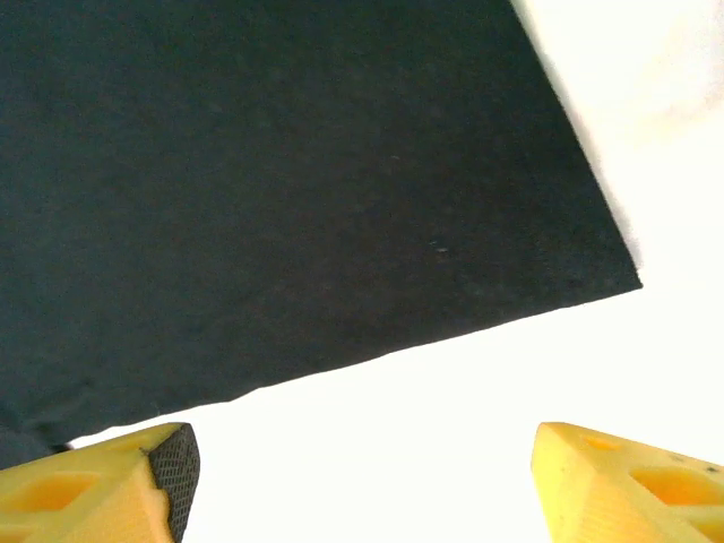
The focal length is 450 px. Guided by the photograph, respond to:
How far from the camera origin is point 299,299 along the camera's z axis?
18.9 centimetres

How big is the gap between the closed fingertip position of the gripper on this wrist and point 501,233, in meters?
0.09

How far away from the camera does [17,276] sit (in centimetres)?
25.7

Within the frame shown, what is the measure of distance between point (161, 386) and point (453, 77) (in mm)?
226

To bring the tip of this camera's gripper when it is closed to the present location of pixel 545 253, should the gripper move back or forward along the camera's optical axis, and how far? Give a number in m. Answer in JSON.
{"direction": "forward", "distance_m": 0.050}

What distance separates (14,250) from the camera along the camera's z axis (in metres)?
0.25

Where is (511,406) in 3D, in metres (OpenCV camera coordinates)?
(0.059, 0.052, 0.176)

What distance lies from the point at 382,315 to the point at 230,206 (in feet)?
0.25

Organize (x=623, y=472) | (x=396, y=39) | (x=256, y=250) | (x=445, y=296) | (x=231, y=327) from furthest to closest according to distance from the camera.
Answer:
(x=231, y=327)
(x=256, y=250)
(x=445, y=296)
(x=396, y=39)
(x=623, y=472)

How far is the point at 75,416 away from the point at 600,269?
343mm

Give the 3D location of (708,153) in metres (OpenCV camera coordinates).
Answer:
(0.092, -0.033, 0.117)

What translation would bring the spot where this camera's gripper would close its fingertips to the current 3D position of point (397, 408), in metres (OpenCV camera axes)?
(0.015, 0.024, 0.105)

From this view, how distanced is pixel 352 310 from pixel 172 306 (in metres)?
0.10

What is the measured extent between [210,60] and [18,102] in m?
0.10

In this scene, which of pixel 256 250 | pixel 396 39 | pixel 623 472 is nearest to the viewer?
pixel 623 472

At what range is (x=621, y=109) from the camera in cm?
11.9

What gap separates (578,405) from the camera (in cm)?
16.6

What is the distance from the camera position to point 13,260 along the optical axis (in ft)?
0.82

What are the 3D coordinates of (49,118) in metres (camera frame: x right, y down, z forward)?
(-0.135, -0.069, 0.191)

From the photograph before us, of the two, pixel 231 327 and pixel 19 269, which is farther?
pixel 19 269

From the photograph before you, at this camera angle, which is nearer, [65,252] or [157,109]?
[157,109]

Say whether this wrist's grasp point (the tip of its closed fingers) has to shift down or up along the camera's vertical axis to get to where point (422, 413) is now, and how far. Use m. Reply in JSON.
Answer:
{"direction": "down", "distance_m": 0.025}

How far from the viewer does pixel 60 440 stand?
0.33 meters

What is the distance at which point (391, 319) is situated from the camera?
0.580 feet

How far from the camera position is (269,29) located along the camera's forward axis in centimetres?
14.1

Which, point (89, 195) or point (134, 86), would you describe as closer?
point (134, 86)

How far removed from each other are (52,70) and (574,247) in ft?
0.68
